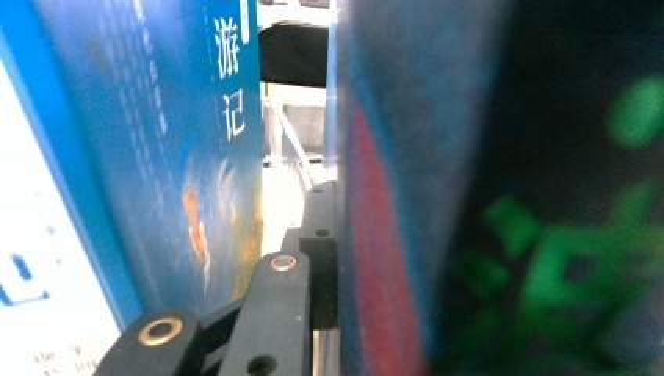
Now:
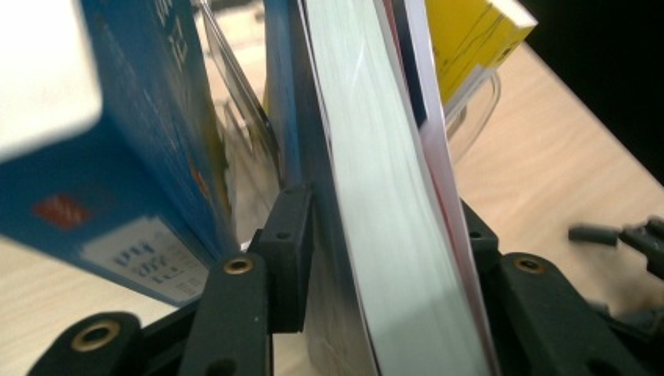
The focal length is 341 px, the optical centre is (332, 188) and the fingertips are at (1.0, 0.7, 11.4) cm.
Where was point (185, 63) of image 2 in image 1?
[235, 141]
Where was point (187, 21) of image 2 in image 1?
[252, 96]
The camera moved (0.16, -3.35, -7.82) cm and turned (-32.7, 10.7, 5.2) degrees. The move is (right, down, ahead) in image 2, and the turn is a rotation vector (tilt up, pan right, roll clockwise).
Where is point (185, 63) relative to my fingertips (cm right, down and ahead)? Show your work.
Match in image 1: (235, 141)
Lens distortion: small
Without the rotation = (235, 141) rotated by (32.7, -10.7, -5.2) degrees = (99, -103)
Disparity in y = -103 - 63 = -166 px
Pixels from centre = -103 - 188 = -291 px
Depth = (focal length * move down - pixels from centre * move ahead) / disparity = (341 * (-3.35) - (-291) * (-7.82)) / (-166) = (-1142.35 - 2275.62) / (-166) = -3417.97 / (-166) = 20.6 cm
Right of the camera = (x - centre x) * depth / focal length = (185 - 332) * 20.6 / 341 = -8.9 cm
Down from the camera = (y - centre y) * depth / focal length = (63 - 188) * 20.6 / 341 = -7.6 cm
Offset = (right, down, depth) - fingertips = (-8.9, -7.6, 20.6) - (1.0, 0.7, 11.4) = (-9.9, -8.3, 9.2) cm
Is that point where the fingertips would close? no
